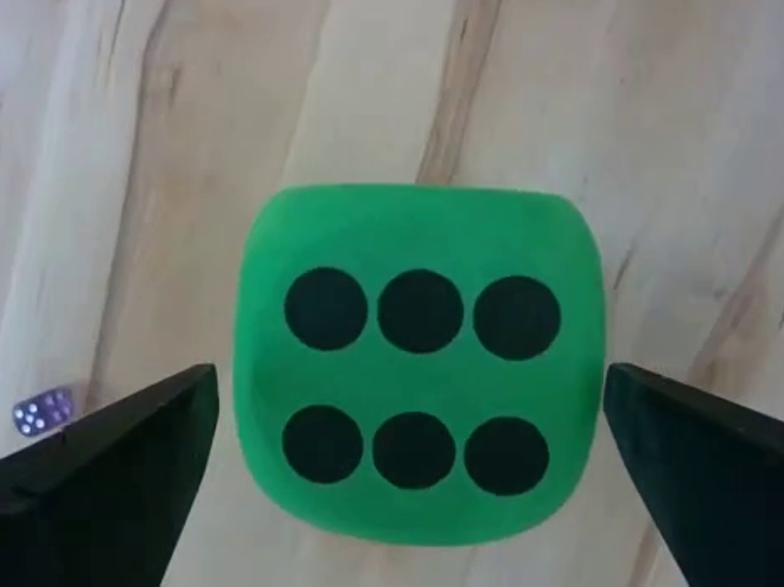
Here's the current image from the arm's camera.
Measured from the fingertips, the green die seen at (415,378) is 0.1 cm away.
